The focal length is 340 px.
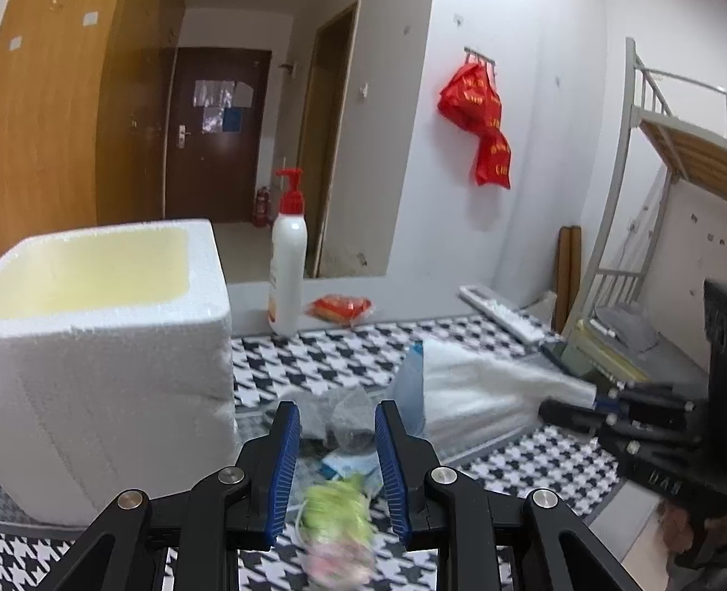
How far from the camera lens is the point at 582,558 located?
0.044 meters

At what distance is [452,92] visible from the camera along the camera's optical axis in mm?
1221

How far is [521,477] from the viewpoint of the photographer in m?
0.260

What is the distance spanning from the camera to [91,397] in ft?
0.358

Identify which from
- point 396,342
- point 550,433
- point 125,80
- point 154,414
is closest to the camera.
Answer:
point 154,414

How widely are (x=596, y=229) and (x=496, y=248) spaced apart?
3.282 feet

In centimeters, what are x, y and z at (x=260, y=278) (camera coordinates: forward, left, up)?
(238.5, 74.0, 13.0)

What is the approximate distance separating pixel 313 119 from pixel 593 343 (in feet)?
8.238

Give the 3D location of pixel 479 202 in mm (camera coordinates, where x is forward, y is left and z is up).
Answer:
(1640, -600, 482)

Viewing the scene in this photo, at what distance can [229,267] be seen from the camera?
2.471m

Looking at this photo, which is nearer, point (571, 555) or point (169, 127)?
point (571, 555)

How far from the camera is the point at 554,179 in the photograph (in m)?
1.830

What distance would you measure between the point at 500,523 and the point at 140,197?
8.421 ft

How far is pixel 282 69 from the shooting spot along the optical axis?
122.28 inches

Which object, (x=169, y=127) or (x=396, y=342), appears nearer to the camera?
(x=396, y=342)

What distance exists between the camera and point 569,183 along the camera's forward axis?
1.916m

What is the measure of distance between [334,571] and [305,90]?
3025mm

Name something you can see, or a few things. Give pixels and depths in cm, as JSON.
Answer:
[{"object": "grey sock", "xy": [327, 412], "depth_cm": 27.7}, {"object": "box", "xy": [84, 347], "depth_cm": 10.1}]
